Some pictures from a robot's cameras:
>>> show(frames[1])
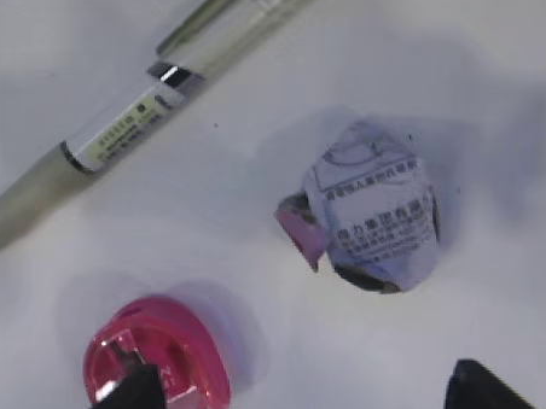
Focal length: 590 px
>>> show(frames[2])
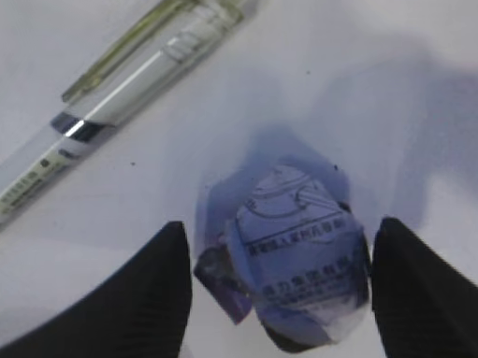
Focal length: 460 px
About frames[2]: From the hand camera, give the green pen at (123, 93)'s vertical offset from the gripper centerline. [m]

up by 0.037 m

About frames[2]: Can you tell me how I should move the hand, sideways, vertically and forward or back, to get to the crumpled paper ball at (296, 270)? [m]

right by 0.004 m, down by 0.001 m, back by 0.014 m

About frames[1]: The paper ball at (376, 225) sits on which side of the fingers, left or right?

right

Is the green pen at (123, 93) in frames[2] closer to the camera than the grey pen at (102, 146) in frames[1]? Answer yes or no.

yes

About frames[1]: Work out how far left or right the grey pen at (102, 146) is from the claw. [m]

left by 0.053 m

